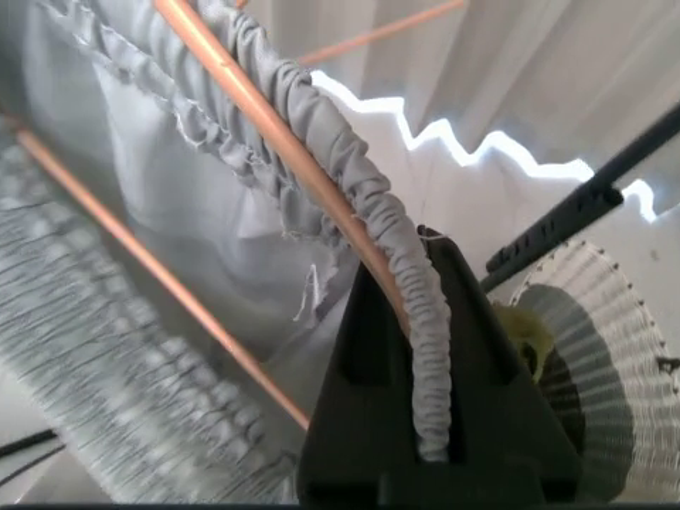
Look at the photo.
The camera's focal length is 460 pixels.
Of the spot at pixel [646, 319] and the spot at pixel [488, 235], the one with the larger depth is the spot at pixel [488, 235].
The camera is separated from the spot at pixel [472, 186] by 130 centimetres.
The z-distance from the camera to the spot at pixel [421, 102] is 123 centimetres.
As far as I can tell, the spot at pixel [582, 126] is 119 centimetres from the camera.
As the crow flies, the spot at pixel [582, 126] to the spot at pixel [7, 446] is 155 centimetres.
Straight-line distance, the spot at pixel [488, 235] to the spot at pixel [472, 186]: 15 centimetres.
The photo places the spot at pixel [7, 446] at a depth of 98 centimetres.
